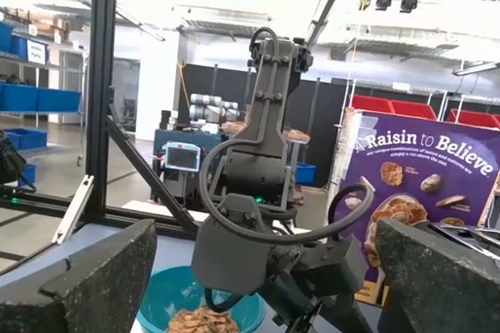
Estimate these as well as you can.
Q1. How far is the cereal box at (423, 185) in front of your fingers, counting only the direction they point?
Options: 320 millimeters | 76 millimeters | 198 millimeters | 123 millimeters
A1. 320 millimeters

Q2. My fingers vs the cereal box at (423, 185): how far apart, left to right?
Options: left by 260 millimeters | right by 260 millimeters
A2. right by 260 millimeters

Q3. To line the hand up with the bowl at (199, 312), how far left or right, and how far up or down?
Options: right by 53 millimeters / down by 231 millimeters | left by 53 millimeters / down by 231 millimeters | right by 53 millimeters / up by 231 millimeters | left by 53 millimeters / up by 231 millimeters
A3. left by 53 millimeters / down by 231 millimeters

Q4. How far forward must the end effector still travel before its fingertips come level with the bowl at (199, 312)?
Options: 786 millimeters | 398 millimeters | 102 millimeters | 202 millimeters
A4. 202 millimeters

